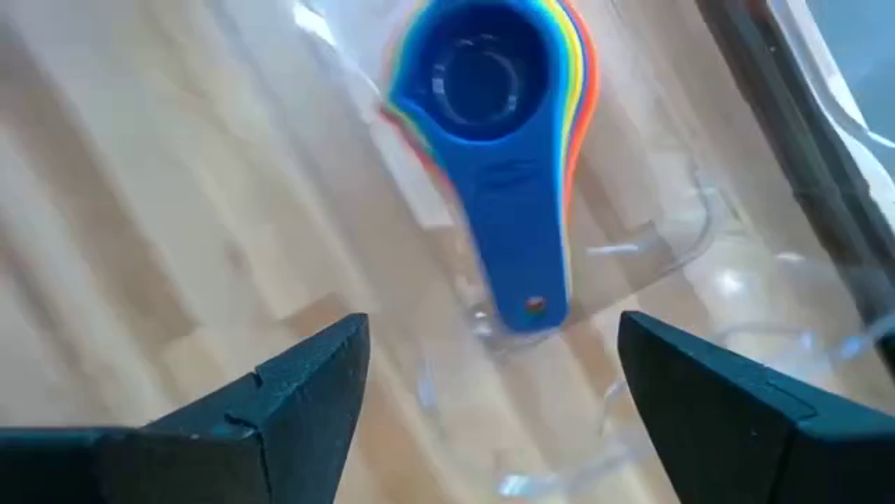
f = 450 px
[request] I'm trying to aim at the stacked handles located at (520, 240) — tell me the sideways and up/down shift. (in millimetres) Answer in a sentence.
[reply] The sideways and vertical offset from the gripper's axis to the stacked handles located at (520, 240) is 13 mm to the right and 1 mm up.
[request] What is the remaining forward travel for the fingers to reach the measuring cups located at (481, 84) (millimetres)? Answer in a sentence.
[reply] To be level with the measuring cups located at (481, 84), the gripper must still advance 76 mm.
[request] Forward distance along the approach axis, fingertips to the stacked handles located at (520, 240) (millimetres)? Answer in a sentence.
[reply] To be level with the stacked handles located at (520, 240), the gripper must still advance 63 mm.
